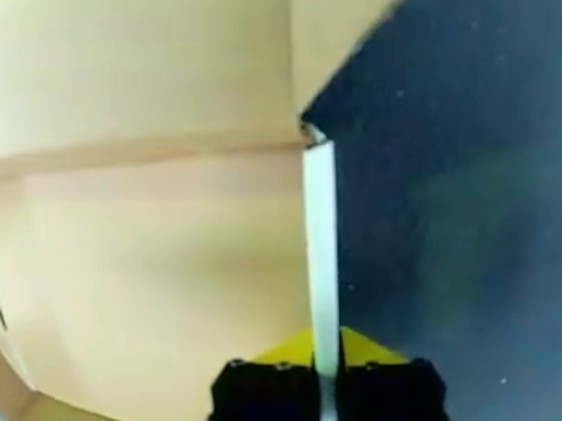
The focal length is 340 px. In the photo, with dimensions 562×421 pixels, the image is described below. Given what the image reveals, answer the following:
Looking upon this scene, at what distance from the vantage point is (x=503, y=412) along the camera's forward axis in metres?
0.112

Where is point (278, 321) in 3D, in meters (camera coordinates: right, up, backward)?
(-0.001, -0.039, -0.115)

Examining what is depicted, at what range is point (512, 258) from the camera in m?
0.097

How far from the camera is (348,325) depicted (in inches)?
4.34

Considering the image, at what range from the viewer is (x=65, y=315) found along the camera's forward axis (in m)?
0.131

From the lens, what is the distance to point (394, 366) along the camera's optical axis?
0.245 ft

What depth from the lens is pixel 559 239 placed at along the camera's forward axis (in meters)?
0.093

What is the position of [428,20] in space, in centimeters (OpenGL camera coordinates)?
(4.4, 5.9, -8.4)

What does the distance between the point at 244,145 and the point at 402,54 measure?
0.181ft

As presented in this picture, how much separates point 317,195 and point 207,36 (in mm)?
63

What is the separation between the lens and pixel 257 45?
9.1cm

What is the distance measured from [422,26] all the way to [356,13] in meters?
0.021

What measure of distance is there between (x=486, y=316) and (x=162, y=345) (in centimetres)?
12.7

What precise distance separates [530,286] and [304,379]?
0.090m

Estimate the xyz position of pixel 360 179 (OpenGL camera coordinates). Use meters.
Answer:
(0.024, 0.009, -0.099)

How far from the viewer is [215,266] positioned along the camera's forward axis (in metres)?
0.113

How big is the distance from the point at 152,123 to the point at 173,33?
0.030 meters

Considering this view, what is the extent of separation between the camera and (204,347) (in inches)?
4.85
